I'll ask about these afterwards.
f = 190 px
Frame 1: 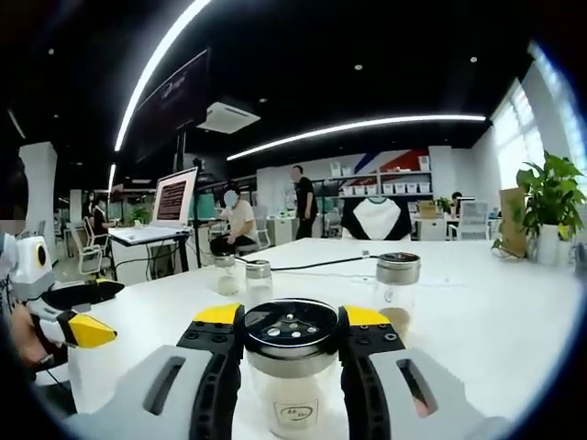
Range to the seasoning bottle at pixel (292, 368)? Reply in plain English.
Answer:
6.9 cm or so.
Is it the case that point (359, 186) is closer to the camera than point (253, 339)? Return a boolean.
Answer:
false
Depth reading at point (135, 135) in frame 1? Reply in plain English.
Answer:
Maybe 71.7 cm.
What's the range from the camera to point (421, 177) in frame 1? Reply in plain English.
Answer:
It's roughly 383.1 cm from the lens.
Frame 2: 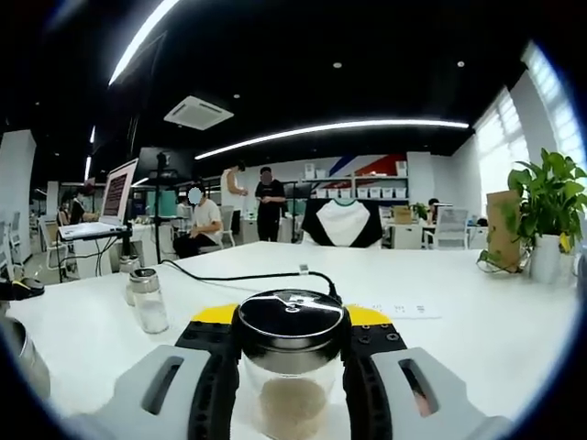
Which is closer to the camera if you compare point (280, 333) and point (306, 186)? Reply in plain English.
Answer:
That would be point (280, 333).
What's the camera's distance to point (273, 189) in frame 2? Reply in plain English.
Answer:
Roughly 282.2 cm from the viewpoint.
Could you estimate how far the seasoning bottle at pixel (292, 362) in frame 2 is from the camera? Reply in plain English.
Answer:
Estimated at 7.0 cm.
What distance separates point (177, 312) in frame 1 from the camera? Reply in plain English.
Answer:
28.1 cm.
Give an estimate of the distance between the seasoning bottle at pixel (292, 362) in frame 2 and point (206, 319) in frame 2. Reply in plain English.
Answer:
It's about 4.5 cm.
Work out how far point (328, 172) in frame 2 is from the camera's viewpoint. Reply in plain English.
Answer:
It's 473.4 cm away.
